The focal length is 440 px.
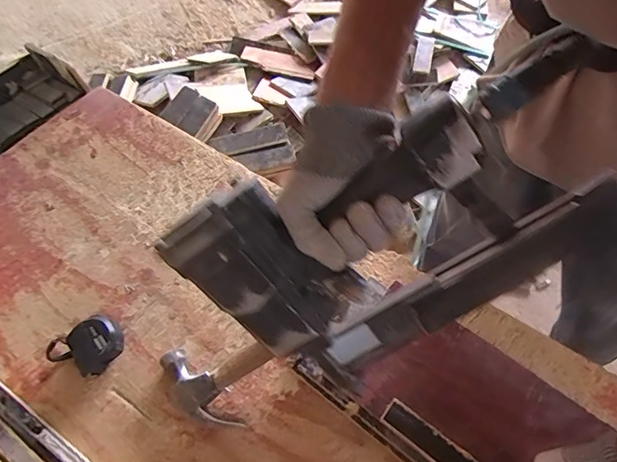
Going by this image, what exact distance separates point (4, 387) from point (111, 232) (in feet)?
0.784

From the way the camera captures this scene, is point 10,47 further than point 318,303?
Yes

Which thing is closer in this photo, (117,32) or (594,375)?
(594,375)

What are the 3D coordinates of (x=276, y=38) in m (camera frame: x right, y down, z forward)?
(-0.130, -0.824, 1.879)

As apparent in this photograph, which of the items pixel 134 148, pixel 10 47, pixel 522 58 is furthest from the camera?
pixel 10 47

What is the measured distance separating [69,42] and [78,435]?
1925mm

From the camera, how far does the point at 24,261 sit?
678mm

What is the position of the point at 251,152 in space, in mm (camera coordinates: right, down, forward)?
(-179, -250, 1414)

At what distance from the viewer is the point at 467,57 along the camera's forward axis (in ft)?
5.675

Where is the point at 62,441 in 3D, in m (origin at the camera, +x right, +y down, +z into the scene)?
(-0.286, 0.246, 0.540)

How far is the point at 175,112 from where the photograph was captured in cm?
133.7

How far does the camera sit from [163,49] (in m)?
1.904

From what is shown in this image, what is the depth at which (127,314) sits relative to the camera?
625 mm

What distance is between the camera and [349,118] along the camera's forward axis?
325 mm

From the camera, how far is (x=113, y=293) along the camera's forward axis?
64.5 cm

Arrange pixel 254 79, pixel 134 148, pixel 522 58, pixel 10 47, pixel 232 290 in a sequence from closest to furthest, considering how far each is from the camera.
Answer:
pixel 232 290
pixel 522 58
pixel 134 148
pixel 254 79
pixel 10 47

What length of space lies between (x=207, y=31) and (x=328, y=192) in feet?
6.200

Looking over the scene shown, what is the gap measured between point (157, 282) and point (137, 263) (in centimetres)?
5.0

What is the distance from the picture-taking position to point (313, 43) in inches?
69.69

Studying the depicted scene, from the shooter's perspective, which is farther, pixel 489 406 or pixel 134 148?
pixel 134 148

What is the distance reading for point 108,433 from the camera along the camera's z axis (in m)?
0.549

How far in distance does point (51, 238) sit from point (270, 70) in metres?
1.247

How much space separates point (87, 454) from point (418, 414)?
1.271ft
